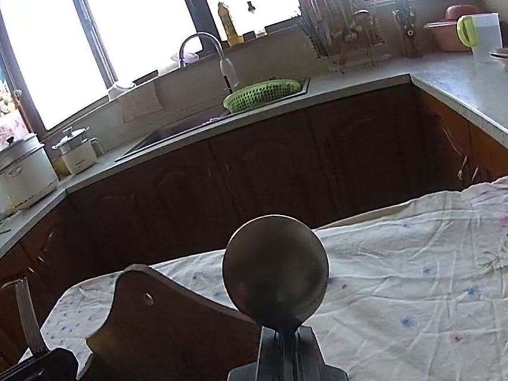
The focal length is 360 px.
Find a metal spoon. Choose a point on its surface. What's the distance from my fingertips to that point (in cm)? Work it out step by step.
Where the fingertips would meet: at (283, 342), depth: about 12.9 cm
Metal spoon: at (275, 265), depth: about 9.5 cm
Forward = object depth - fingertip depth = 9.5 - 12.9 = -3.4 cm
Right of the fingertips: about -0.3 cm
Down from the fingertips: about -3.0 cm
Distance = sqrt(forward^2 + right^2 + down^2) = sqrt((-3.4)^2 + (-0.3)^2 + (-3.0)^2) = 4.5 cm
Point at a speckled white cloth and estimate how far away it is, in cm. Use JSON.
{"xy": [470, 308], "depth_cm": 29.3}
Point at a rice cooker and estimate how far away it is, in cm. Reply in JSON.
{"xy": [24, 167], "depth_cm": 129.0}
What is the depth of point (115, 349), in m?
0.179
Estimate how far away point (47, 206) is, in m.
1.249
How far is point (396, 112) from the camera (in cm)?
107.8
